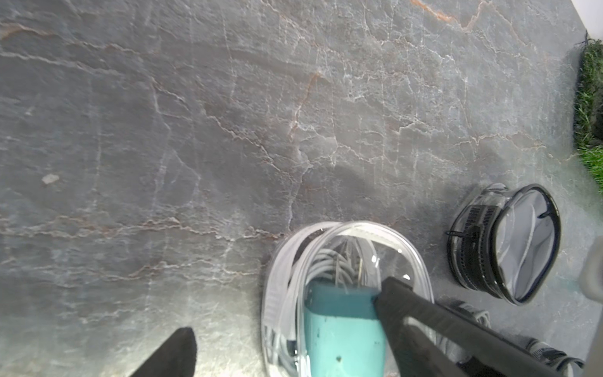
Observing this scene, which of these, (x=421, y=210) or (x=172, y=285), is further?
(x=421, y=210)

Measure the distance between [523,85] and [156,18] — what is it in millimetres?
359

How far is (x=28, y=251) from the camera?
3.73 inches

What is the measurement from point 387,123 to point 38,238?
0.656 ft

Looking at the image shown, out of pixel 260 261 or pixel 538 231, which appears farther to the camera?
pixel 538 231

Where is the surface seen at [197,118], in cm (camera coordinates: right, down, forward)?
(-5.1, -3.2, 12.6)

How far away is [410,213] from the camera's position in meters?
0.206

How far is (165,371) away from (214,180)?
7.8 cm

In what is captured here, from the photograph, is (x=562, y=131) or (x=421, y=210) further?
(x=562, y=131)

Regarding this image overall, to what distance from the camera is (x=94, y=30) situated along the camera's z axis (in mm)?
106

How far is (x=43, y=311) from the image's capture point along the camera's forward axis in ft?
0.317

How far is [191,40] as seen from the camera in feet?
0.410

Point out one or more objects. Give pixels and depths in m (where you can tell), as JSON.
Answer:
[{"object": "coiled white cable", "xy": [334, 258]}, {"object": "black-rimmed case", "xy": [512, 243], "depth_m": 0.210}, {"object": "teal charger block", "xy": [342, 344], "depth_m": 0.123}]

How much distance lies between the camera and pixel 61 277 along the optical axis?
0.099m

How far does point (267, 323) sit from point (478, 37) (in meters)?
0.293

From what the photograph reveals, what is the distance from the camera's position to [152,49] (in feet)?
0.382

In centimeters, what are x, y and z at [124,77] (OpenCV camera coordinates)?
(-7.7, -4.5, 11.1)

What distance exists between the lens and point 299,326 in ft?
0.411
